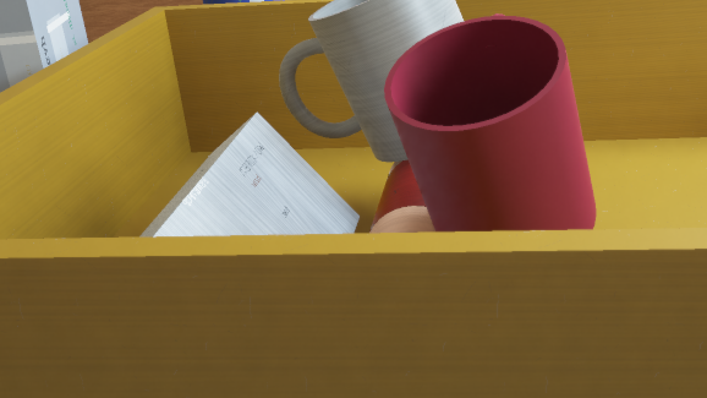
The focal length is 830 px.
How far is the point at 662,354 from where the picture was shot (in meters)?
0.252

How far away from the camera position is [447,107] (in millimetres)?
388

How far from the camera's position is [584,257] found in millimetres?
243

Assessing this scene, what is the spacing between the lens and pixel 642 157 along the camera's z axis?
58.8 cm

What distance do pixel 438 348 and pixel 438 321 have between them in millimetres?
10

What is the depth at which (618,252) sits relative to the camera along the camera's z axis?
9.45 inches

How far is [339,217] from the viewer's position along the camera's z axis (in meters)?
0.472

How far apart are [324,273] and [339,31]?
0.234 meters

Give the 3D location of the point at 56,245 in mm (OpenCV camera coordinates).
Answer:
(-97, 15, 282)

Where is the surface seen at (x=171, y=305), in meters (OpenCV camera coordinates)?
(-0.058, 0.034, 0.275)

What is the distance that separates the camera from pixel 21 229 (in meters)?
0.459

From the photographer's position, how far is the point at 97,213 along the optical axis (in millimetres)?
539

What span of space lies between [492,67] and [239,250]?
0.169 m

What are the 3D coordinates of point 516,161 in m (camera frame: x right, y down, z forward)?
(0.064, -0.015, 0.323)

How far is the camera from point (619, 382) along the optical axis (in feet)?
0.850
